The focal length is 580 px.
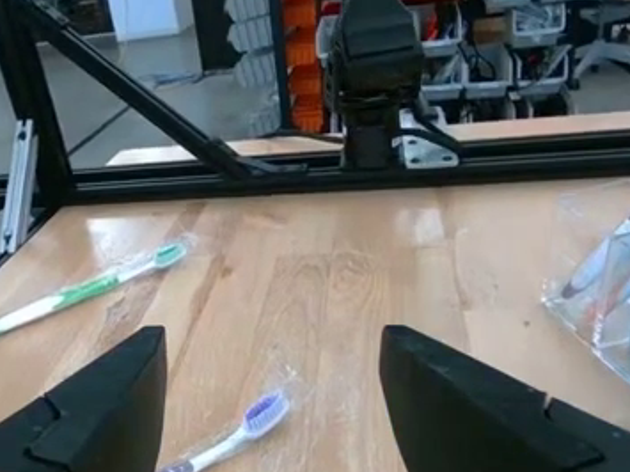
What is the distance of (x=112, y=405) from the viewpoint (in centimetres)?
6.8

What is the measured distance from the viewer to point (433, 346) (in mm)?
98

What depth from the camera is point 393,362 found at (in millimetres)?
103

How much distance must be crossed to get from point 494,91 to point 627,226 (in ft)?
6.180

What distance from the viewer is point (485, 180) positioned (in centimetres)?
59.6

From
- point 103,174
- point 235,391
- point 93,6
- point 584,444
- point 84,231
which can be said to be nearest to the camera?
point 584,444

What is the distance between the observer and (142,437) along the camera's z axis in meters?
0.081

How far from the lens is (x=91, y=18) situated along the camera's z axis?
4863 mm

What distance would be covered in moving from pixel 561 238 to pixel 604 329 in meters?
0.128

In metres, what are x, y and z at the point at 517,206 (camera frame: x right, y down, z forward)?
(0.176, -0.026, 0.550)

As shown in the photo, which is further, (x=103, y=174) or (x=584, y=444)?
(x=103, y=174)

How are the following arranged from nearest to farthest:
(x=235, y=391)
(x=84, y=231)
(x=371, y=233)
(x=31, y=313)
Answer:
(x=235, y=391), (x=31, y=313), (x=371, y=233), (x=84, y=231)

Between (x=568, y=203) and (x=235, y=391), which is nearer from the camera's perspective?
(x=235, y=391)

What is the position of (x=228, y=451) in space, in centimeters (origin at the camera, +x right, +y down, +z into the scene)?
(-4.9, 12.0, 31.2)

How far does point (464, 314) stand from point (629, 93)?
10.495 ft

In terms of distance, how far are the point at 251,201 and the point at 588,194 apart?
1.031ft

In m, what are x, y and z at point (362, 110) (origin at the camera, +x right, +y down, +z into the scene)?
(0.044, -0.124, 0.590)

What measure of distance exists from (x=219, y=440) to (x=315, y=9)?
2303mm

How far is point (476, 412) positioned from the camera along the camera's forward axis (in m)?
0.077

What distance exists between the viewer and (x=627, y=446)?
0.223 feet

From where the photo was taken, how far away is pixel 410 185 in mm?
604

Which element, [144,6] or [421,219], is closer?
[421,219]

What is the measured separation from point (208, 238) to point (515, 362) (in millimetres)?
291
